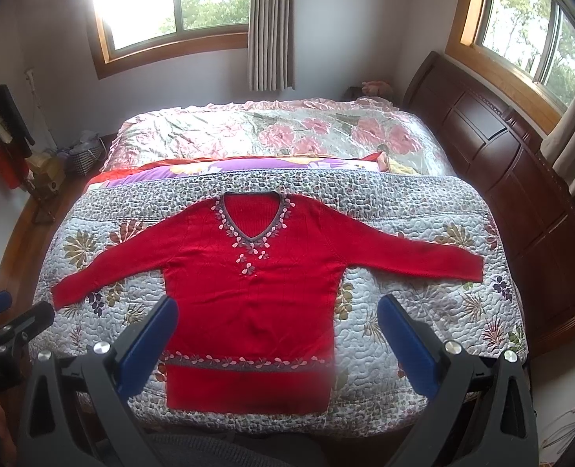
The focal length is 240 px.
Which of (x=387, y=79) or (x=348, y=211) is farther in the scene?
(x=387, y=79)

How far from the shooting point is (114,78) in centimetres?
134.1

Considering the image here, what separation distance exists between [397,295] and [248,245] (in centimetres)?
40.6

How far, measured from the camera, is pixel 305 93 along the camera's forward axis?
71.88 inches

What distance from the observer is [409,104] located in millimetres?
1388

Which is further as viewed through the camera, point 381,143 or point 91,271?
point 381,143

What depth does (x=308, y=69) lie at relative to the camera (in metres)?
1.632

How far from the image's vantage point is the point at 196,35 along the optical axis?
1.290 m

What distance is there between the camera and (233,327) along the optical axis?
0.491 meters

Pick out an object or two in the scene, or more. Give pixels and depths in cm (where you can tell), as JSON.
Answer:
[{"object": "dark wooden headboard", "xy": [512, 162]}, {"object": "quilted floral bedspread", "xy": [435, 311], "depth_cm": 50.9}, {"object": "red V-neck sweater", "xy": [249, 283], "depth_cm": 54.7}]

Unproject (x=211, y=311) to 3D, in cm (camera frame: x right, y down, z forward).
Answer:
(-17.2, 17.9, 50.6)

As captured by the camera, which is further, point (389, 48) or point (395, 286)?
point (389, 48)

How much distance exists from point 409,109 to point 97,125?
2802 millimetres

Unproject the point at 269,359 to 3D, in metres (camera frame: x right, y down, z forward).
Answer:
(-0.036, 0.267, 0.458)

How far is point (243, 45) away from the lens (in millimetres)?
1401

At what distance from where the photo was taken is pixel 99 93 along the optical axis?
139.4 centimetres

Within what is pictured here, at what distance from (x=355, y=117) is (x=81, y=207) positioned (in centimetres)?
144.8

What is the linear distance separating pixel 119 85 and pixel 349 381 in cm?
249.1
